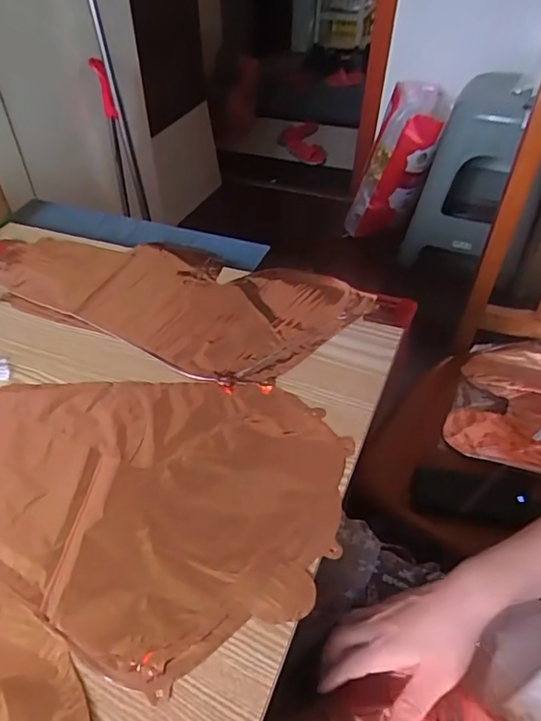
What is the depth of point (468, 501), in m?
0.746
